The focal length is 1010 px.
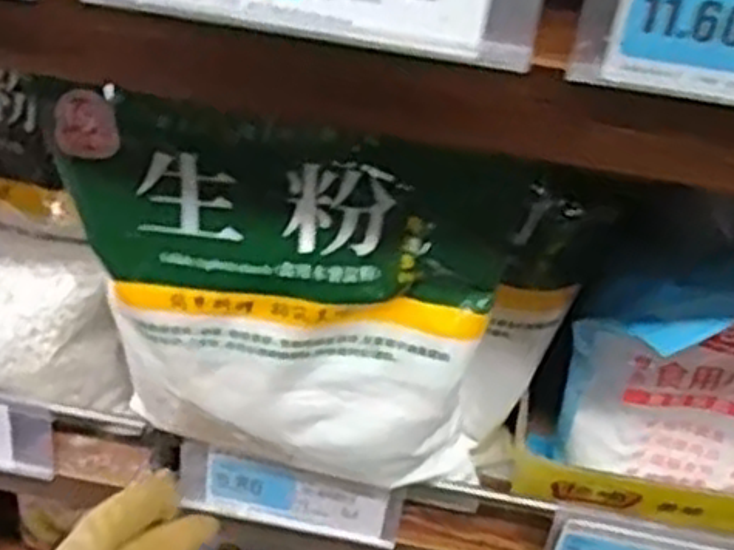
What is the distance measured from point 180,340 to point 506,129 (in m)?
0.156

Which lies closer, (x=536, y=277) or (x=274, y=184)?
(x=274, y=184)

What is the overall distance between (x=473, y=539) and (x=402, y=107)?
0.866 feet

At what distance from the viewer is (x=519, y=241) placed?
36.3cm

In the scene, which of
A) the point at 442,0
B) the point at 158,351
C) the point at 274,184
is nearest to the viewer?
the point at 442,0

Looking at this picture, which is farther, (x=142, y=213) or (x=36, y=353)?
(x=36, y=353)

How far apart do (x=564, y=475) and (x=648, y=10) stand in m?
0.262

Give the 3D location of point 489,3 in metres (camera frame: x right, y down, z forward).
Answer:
(0.027, -0.060, 0.224)

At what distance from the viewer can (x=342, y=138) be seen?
315 mm

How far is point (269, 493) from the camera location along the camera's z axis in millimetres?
449

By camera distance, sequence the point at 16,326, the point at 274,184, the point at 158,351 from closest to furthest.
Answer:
1. the point at 274,184
2. the point at 158,351
3. the point at 16,326

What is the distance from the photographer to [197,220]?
1.087 ft

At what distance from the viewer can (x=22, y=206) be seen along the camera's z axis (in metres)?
0.400

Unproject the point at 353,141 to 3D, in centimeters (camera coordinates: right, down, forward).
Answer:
(-0.4, -4.2, 31.6)

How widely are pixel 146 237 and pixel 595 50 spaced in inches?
6.52

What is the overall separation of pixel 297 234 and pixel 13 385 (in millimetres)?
179

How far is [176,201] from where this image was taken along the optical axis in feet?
1.076

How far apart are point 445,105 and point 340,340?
0.123 meters

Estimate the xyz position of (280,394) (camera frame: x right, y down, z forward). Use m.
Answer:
(-0.032, 0.044, 0.373)

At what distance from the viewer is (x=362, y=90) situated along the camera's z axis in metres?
0.257

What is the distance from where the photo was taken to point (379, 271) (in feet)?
1.104

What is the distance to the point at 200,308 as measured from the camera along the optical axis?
1.145ft
